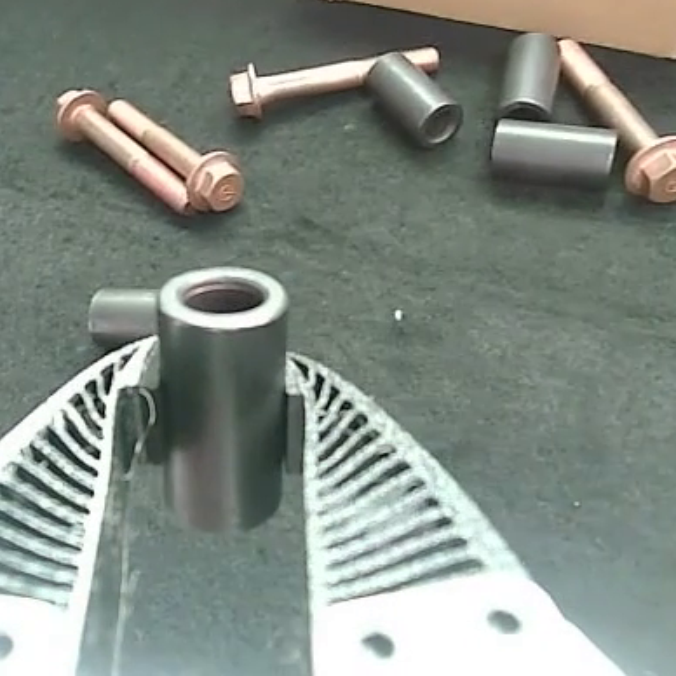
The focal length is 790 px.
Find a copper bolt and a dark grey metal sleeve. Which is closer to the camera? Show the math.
Copper bolt: at (664, 171), depth ≈ 23.4 cm
Dark grey metal sleeve: at (415, 101), depth ≈ 27.9 cm
Comparison: 23.4 < 27.9
Answer: copper bolt
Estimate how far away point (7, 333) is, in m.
0.279
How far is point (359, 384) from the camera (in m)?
0.232
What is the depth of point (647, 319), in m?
0.222
